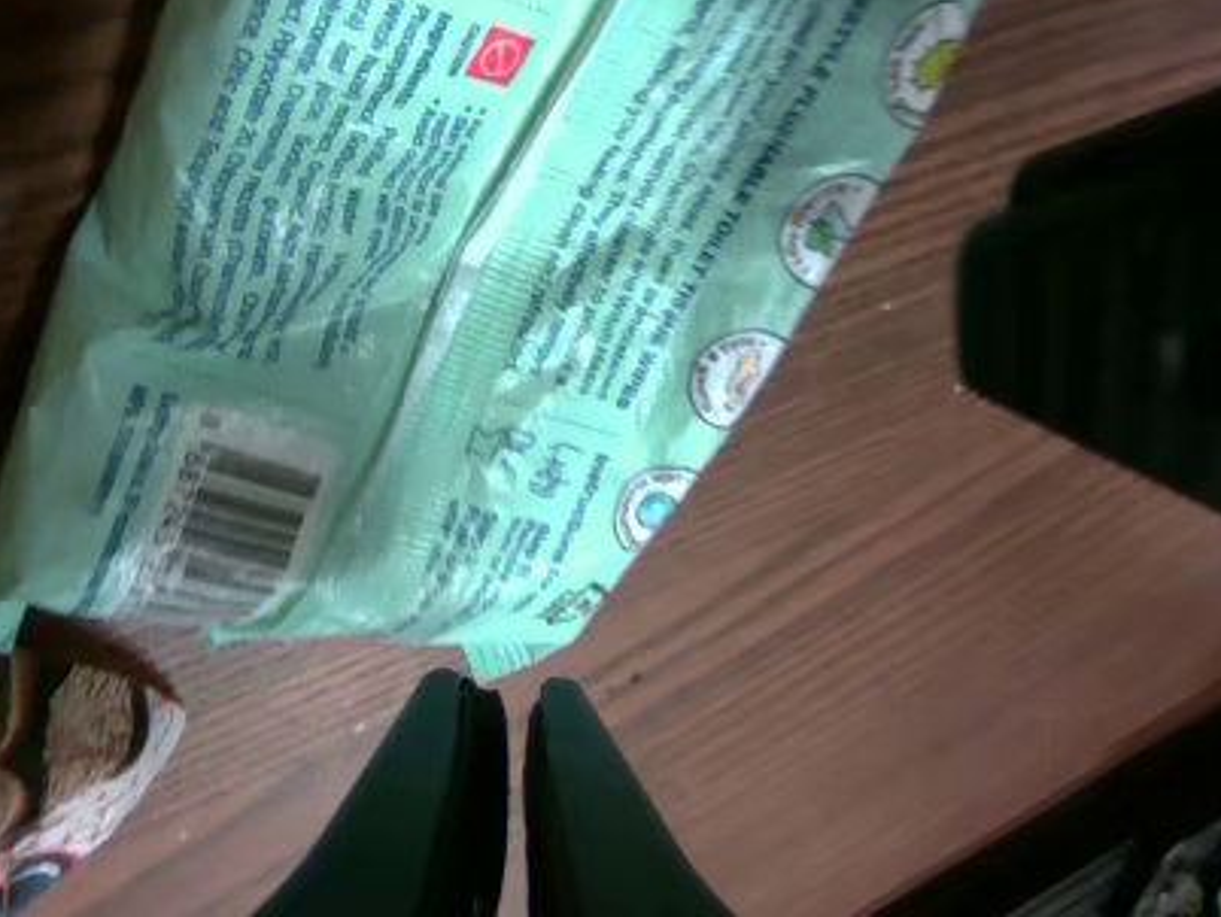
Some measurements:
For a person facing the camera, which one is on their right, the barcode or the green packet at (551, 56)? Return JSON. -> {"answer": "the barcode"}
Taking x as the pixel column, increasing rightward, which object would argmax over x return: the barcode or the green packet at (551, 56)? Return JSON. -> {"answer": "the green packet"}
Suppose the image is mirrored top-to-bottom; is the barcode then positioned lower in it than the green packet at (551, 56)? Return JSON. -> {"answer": "no"}
